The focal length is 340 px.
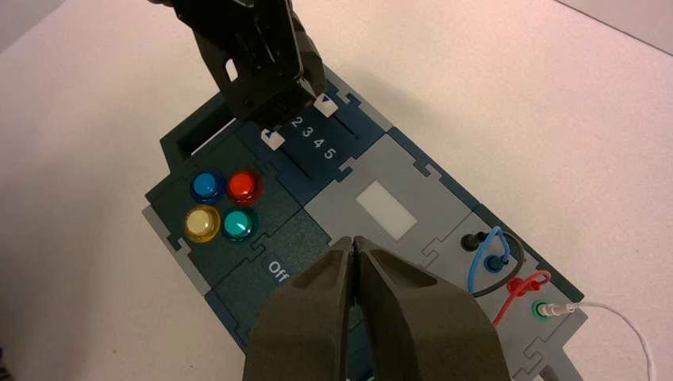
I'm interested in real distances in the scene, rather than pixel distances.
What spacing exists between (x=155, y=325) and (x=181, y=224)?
14.2 cm

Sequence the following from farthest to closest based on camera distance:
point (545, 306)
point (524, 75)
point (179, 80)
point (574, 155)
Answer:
1. point (179, 80)
2. point (524, 75)
3. point (574, 155)
4. point (545, 306)

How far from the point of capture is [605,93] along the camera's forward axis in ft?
1.260

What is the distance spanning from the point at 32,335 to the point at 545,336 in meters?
0.501

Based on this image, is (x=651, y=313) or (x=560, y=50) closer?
(x=651, y=313)

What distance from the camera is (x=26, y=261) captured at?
0.393m

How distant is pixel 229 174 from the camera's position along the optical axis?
30.3 centimetres

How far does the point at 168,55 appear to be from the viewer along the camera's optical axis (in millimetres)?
461

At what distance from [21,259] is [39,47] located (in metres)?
0.312

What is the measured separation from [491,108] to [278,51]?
302 mm

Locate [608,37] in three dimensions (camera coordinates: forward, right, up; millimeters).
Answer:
(405, 335, 187)

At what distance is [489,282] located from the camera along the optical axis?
25.6cm

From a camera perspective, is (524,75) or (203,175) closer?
(203,175)

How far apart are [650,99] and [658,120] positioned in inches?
1.03

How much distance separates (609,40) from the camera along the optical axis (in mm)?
404

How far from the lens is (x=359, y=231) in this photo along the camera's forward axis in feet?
0.913

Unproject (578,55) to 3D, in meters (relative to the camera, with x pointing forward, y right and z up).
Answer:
(0.401, 0.297, 0.164)

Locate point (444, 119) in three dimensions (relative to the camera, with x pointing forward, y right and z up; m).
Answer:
(0.393, 0.131, 0.085)

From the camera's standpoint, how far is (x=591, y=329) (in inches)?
12.45

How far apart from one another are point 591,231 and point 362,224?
249 millimetres

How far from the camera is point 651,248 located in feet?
1.090

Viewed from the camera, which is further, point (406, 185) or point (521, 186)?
point (521, 186)

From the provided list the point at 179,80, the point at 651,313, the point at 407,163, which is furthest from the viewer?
the point at 179,80
